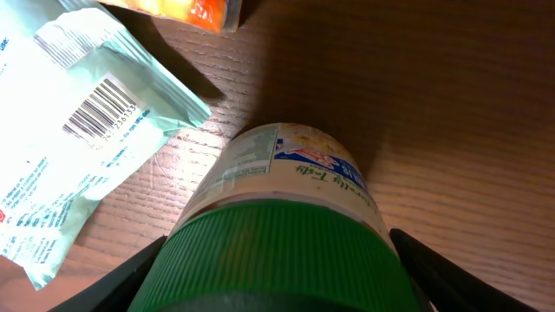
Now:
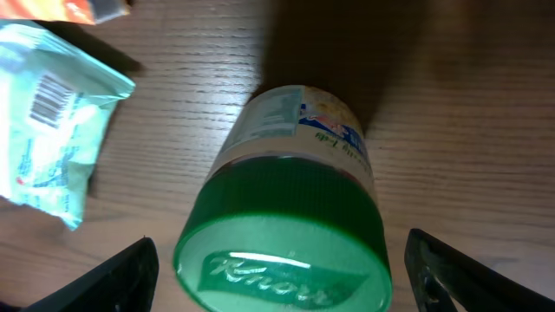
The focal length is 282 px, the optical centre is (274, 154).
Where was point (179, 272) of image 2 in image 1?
out of view
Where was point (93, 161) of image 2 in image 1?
[101, 197]
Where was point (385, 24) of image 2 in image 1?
[511, 104]
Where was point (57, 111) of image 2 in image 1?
[104, 128]
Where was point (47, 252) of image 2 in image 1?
out of view
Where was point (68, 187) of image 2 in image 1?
[61, 229]
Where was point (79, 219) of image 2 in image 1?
[52, 274]
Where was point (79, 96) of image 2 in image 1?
[143, 114]
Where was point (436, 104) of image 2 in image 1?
[536, 192]
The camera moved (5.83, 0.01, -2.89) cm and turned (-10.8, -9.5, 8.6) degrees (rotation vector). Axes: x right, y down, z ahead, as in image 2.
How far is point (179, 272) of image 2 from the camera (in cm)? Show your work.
In image 1: out of view, so can't triangulate
Depth by eye ≈ 8.6 cm
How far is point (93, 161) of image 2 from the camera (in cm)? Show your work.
In image 1: (101, 197)
Lens distortion: small
Without the rotation = (101, 197) rotated by (10.8, 9.5, -8.6) degrees = (166, 162)
Disparity in x = 166 − 93 = 73 px
Pixels from centre = 166 − 274 = -108 px
Depth = (focal length × move right − pixels from centre × move ahead) / disparity = (282 × 5.83 − (-108) × (-2.89)) / 73 = (1644.06 − 312.12) / 73 = 1331.94 / 73 = 18.2 cm
